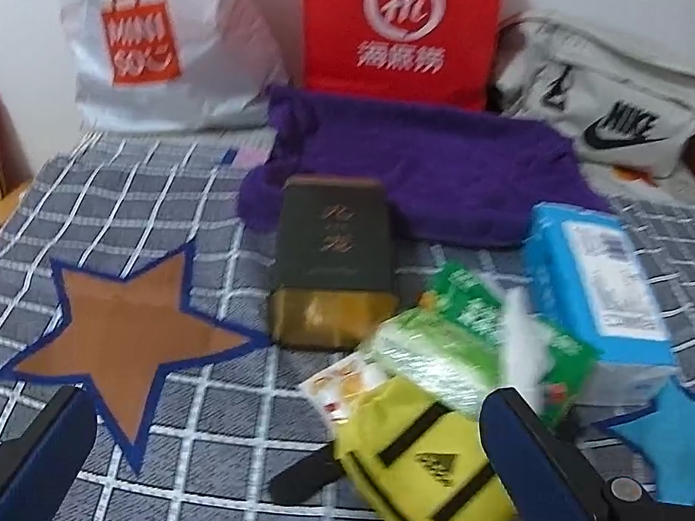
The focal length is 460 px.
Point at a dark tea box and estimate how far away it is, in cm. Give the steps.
Position in the image: (334, 264)
Edge pixels: (274, 261), (396, 267)
Span in pixels = sqrt((396 - 274)^2 + (267 - 261)^2) = 122 px
Physical span: about 7.6 cm
Depth = focal length * physical span / span in pixels = 460 * 7.6 / 122 = 28.7 cm
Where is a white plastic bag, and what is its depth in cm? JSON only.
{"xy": [154, 2], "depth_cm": 38.3}
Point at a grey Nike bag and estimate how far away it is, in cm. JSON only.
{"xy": [604, 100], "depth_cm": 44.8}
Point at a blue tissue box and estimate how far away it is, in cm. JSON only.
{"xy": [597, 294], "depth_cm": 26.7}
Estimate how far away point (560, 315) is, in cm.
27.9
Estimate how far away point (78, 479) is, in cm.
23.4
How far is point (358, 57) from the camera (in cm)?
49.5
